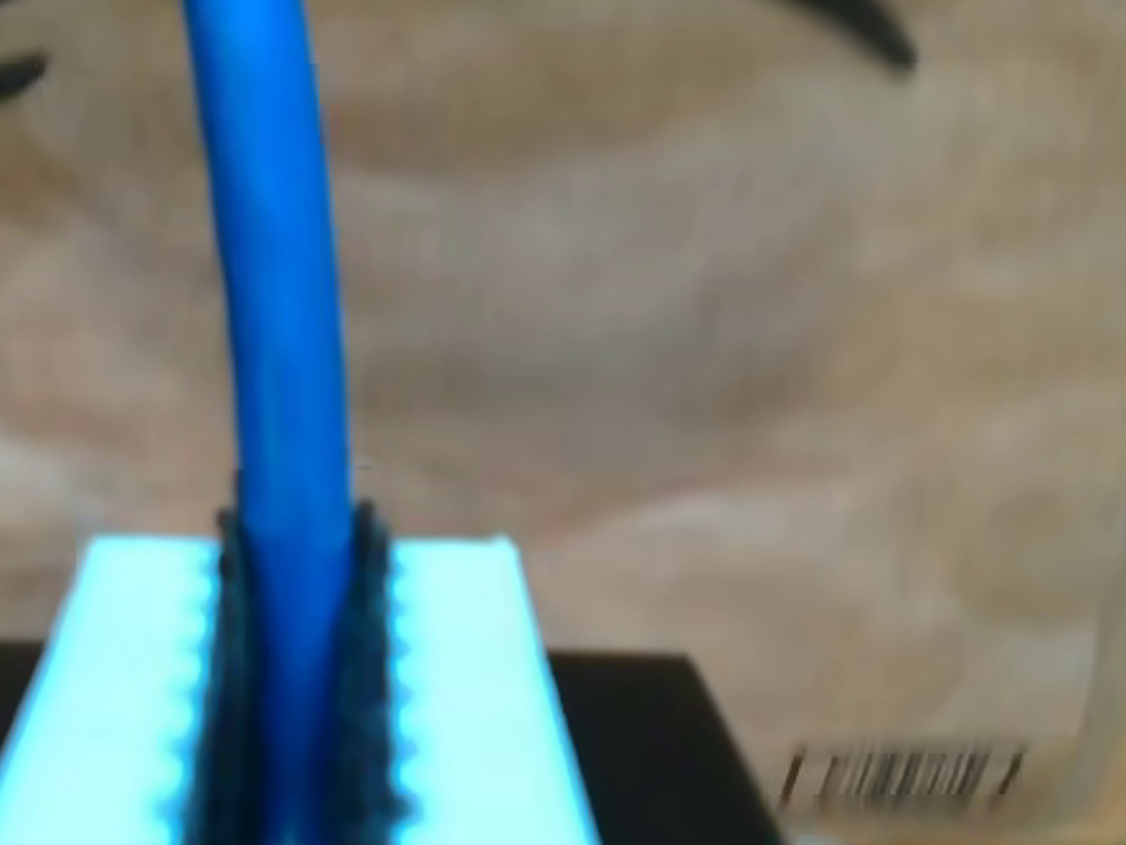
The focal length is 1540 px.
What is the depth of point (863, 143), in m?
0.411
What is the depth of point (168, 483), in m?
0.485
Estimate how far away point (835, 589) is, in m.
0.523
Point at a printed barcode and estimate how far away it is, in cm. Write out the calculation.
Location: (873, 780)
Edge pixels: (784, 779), (1015, 779)
Span in the image = 1015 - 784 = 231 px
True span ~ 8.6 cm
Depth = focal length * true span / span in the image = 1540 * 8.6 / 231 = 57.3 cm
